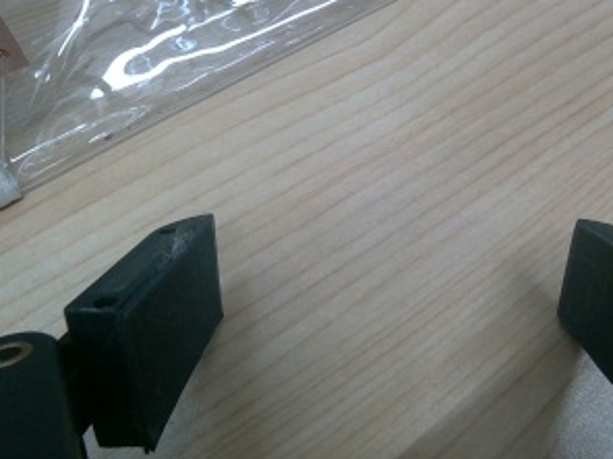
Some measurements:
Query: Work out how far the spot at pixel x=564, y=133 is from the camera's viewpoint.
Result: 11.8 centimeters.
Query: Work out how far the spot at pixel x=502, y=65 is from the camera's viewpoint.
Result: 13.1 centimeters.
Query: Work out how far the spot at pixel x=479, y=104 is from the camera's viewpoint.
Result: 12.5 centimeters.
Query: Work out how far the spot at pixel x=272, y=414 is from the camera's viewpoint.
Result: 9.4 centimeters.
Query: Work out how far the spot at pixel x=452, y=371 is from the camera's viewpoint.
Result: 9.4 centimeters.
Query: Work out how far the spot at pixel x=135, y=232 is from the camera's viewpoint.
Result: 11.7 centimeters.
